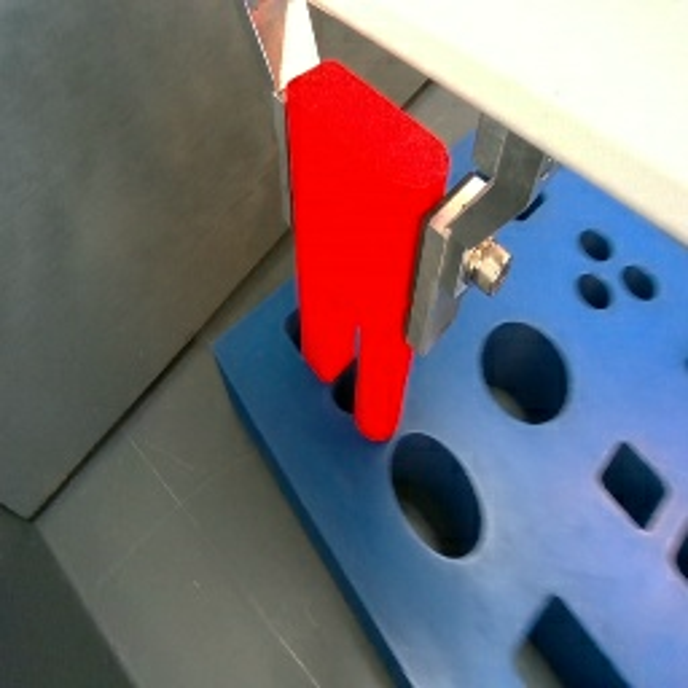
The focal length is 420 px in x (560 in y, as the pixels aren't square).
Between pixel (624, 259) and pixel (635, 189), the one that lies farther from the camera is pixel (624, 259).
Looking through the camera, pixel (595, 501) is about 17.5 cm away.
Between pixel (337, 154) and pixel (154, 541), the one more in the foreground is pixel (337, 154).
